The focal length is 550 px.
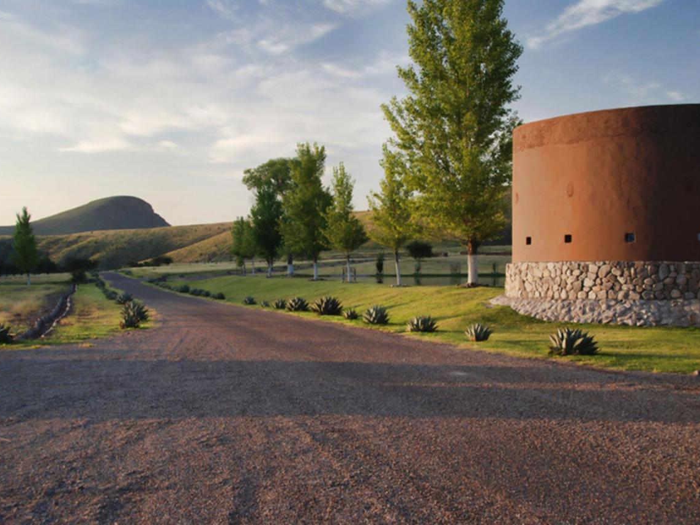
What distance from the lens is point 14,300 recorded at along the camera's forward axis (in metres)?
43.4

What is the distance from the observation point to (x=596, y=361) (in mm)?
11679

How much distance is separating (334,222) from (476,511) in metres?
43.0

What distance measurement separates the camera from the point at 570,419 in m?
7.07

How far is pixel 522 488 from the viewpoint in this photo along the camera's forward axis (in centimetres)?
489

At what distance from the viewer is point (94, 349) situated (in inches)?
589

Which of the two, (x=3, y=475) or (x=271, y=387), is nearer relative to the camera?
(x=3, y=475)

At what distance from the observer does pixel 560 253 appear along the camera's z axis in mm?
20655

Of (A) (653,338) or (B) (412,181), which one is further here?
(B) (412,181)

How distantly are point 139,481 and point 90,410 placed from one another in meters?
3.30

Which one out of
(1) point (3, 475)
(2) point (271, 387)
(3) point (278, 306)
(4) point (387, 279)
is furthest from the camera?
(4) point (387, 279)

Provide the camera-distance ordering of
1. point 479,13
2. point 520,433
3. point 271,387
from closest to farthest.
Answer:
point 520,433 < point 271,387 < point 479,13

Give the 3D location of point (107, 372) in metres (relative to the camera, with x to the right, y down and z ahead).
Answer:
(-4.91, 2.22, 11.32)

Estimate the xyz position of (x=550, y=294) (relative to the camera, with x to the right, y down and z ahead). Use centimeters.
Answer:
(772, 121, 2113)

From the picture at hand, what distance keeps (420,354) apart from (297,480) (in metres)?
8.21

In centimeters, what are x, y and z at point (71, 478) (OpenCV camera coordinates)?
(-267, 207, 536)

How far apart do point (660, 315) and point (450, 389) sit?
12.8m

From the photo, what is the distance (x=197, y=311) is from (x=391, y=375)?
21166 millimetres

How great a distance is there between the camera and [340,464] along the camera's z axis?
5.57 m

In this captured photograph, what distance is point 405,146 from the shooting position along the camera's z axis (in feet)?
99.3

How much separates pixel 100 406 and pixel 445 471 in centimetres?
548

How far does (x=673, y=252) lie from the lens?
1856cm

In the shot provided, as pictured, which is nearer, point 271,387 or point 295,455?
point 295,455
